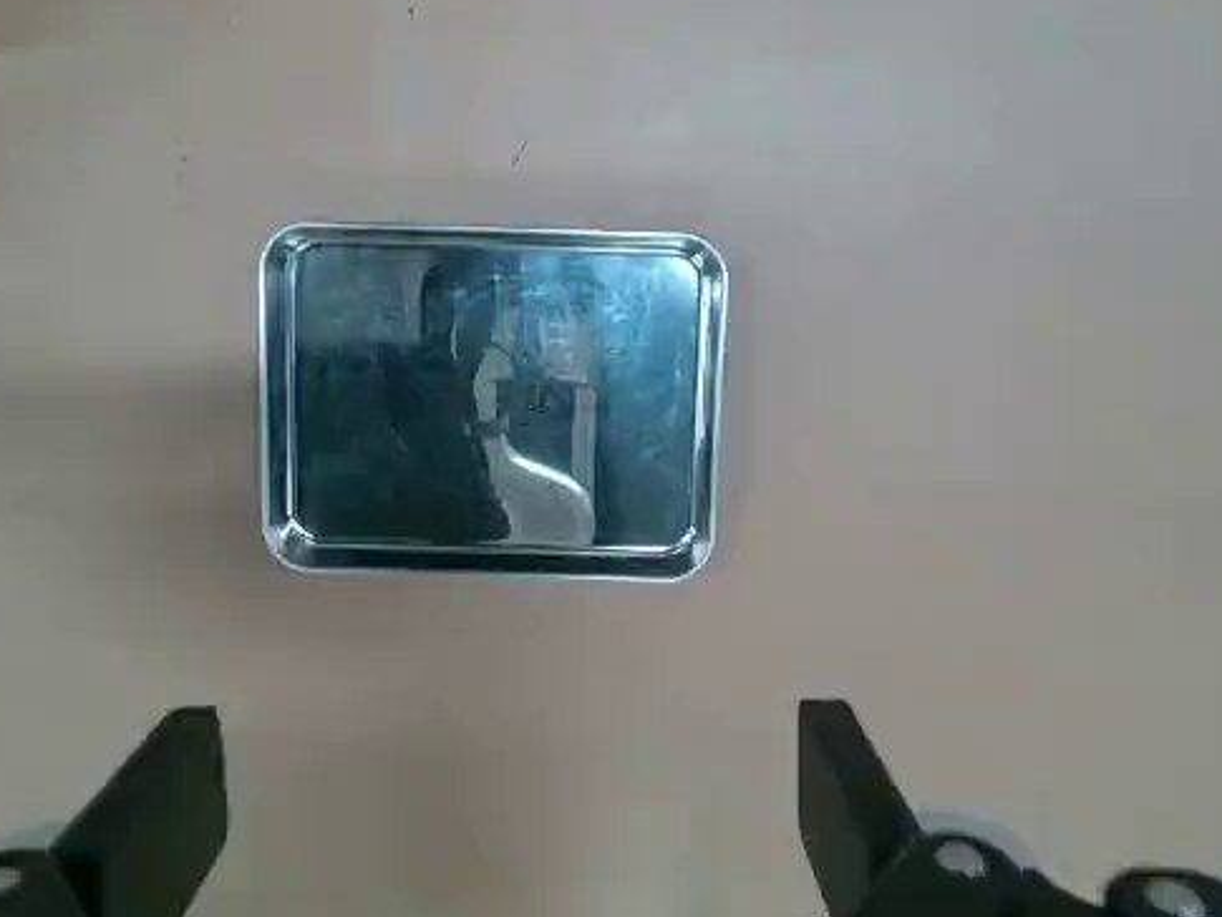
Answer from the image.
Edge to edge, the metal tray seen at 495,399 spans 0.27 m.
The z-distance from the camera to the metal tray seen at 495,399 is 0.58 m.
